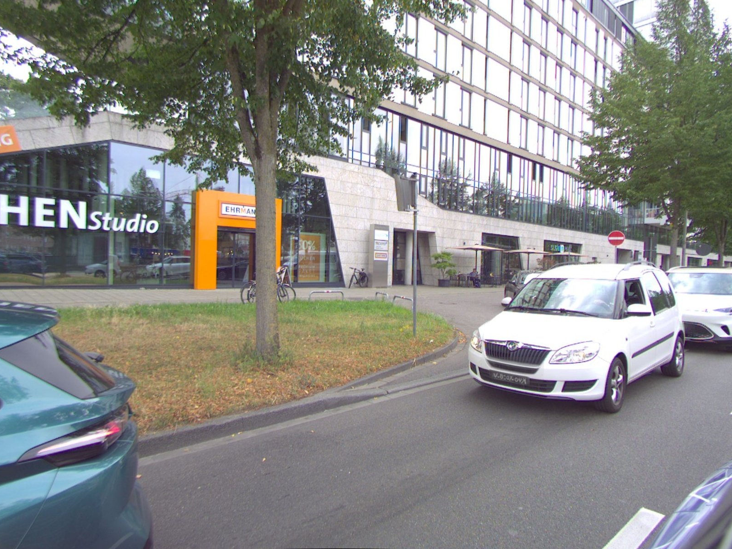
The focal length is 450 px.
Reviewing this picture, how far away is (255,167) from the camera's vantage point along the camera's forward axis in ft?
19.8

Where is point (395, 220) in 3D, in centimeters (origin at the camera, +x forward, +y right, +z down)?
(2694, 173, -304)

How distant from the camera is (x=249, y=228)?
2021cm

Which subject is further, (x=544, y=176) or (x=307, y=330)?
(x=544, y=176)

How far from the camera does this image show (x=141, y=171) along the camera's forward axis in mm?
39351

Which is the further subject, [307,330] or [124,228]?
[124,228]

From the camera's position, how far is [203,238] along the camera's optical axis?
1836 cm

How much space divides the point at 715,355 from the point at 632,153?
1541 centimetres

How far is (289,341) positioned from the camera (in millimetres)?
7524

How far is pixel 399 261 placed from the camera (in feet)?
97.2

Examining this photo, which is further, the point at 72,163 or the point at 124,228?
the point at 72,163

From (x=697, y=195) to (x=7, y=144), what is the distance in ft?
88.6

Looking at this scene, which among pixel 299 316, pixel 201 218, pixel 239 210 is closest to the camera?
pixel 299 316

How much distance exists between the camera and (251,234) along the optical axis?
21255 millimetres

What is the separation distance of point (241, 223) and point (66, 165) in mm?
11455

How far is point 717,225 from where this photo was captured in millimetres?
27601

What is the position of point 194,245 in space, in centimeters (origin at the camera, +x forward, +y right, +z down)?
(1847, -715, -117)

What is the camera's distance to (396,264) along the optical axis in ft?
98.7

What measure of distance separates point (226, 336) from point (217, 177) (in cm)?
328

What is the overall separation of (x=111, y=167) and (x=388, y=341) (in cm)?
2535

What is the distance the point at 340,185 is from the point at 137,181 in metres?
25.0

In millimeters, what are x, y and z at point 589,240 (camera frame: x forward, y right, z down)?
(46573, 22181, -3269)

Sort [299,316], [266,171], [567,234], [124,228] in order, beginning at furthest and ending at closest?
[567,234] → [124,228] → [299,316] → [266,171]
